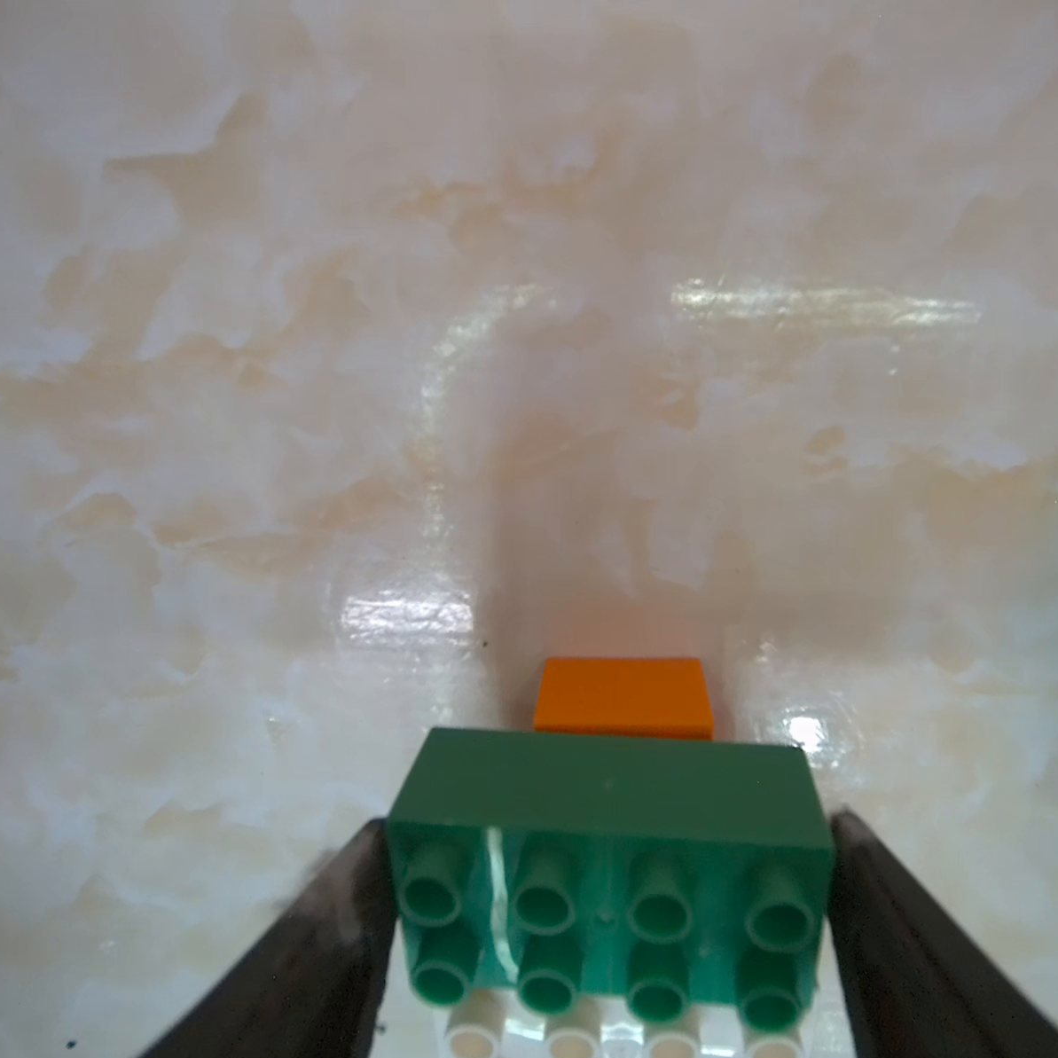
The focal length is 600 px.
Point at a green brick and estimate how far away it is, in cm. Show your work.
Pixel: (650, 881)
Edges: (392, 865), (828, 891)
Size in the image = sqrt((828 - 392)^2 + (891 - 865)^2) = 437 px
True size: about 6.2 cm
Depth = focal length * true size / size in the image = 600 * 6.2 / 437 = 8.5 cm
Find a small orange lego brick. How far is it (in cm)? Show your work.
Pixel: (603, 696)
Edges: (539, 693), (709, 699)
Size in the image = sqrt((709 - 539)^2 + (699 - 693)^2) = 170 px
True size: about 3.2 cm
Depth = focal length * true size / size in the image = 600 * 3.2 / 170 = 11.3 cm
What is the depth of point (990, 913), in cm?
14.2
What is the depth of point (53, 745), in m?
0.131
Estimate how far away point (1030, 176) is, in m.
0.096
